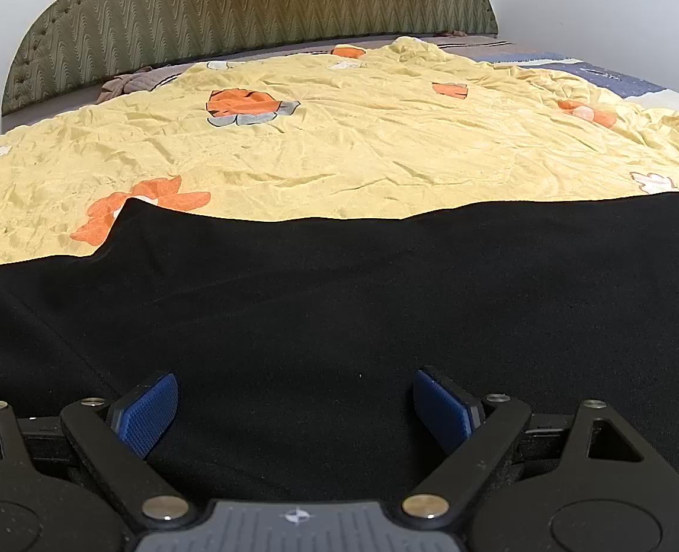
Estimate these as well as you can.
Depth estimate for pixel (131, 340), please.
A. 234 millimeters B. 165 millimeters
B.

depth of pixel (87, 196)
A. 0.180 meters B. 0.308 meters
B.

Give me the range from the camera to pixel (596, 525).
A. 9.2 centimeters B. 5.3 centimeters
B.

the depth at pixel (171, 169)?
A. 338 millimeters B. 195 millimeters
A.

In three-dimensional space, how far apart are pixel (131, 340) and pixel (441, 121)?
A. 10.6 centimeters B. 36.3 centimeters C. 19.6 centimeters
B.

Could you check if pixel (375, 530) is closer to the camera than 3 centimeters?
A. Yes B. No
B.

